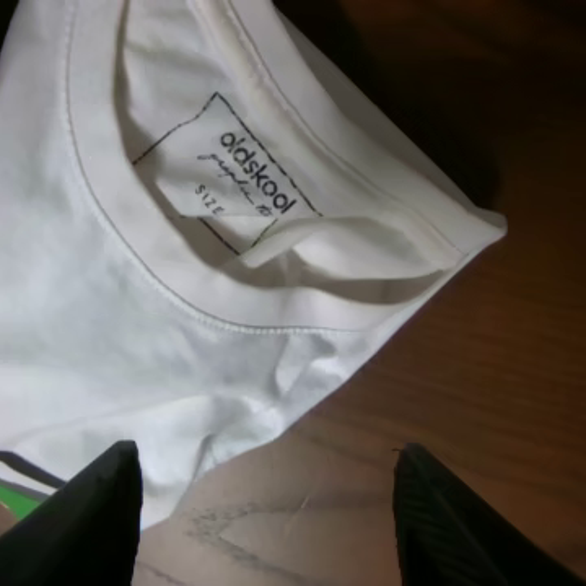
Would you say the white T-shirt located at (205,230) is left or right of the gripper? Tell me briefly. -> Going by the photo, left.
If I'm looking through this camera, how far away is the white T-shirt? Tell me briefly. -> Roughly 16.9 cm.
